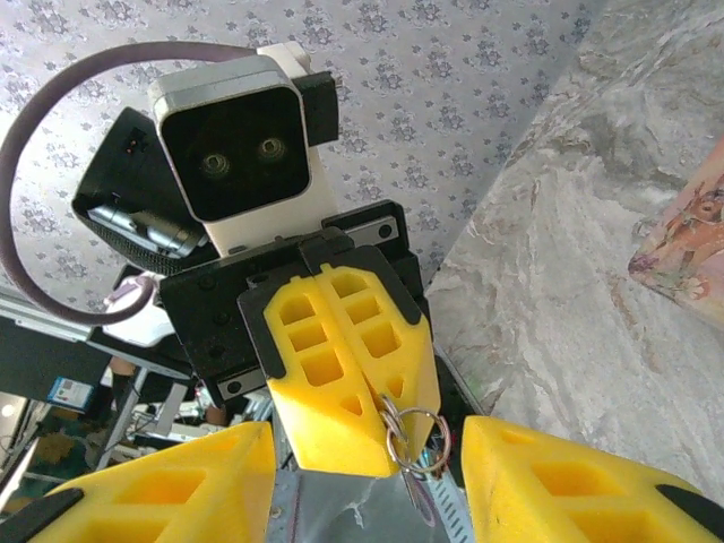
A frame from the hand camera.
To be in line with the pink box at [686, 243], the fingertips should slide 23.3 centimeters right.
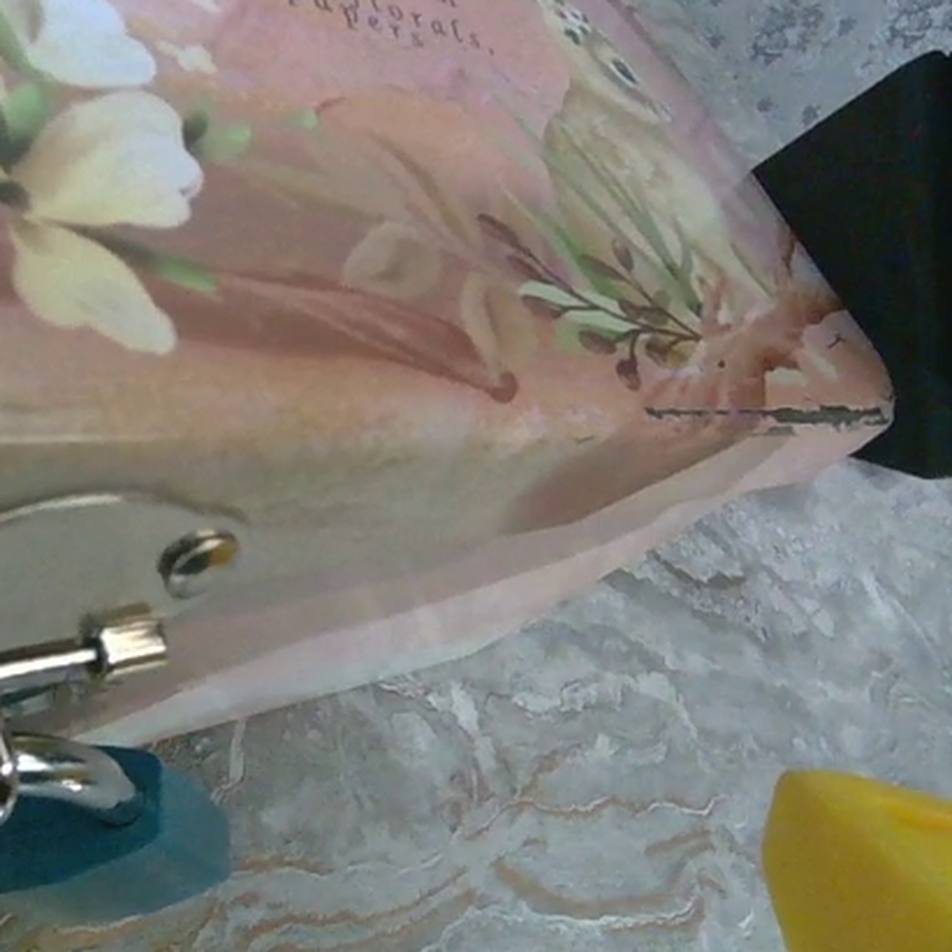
To be in line with the padlock at [70, 832], the fingertips should slide 2.4 centimeters left.
